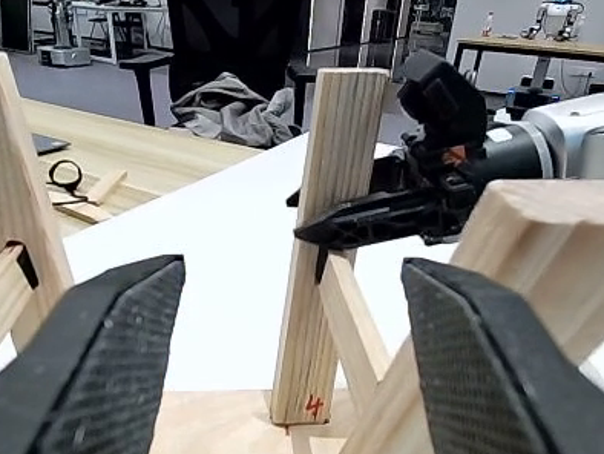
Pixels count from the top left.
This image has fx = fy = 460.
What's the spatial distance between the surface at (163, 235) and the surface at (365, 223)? Roughly 373mm
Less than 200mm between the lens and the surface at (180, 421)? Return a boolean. False
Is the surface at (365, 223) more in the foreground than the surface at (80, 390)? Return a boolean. False
